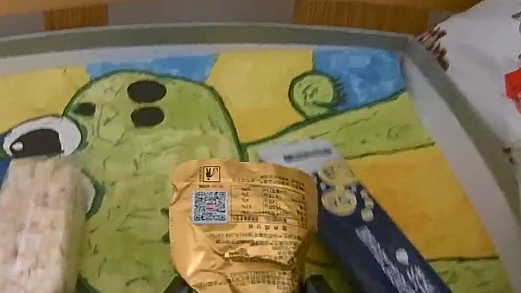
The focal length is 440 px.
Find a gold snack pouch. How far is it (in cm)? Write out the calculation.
Pixel: (242, 222)
Edge pixels: (171, 254), (303, 262)
Apparent size = √((303 − 171)² + (262 − 254)²) = 132 px
Physical size ≈ 4.6 cm
Depth = focal length × physical size ÷ apparent size = 440 × 4.6 ÷ 132 = 15.3 cm
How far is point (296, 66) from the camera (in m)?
0.29
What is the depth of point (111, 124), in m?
0.25
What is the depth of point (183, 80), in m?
0.27
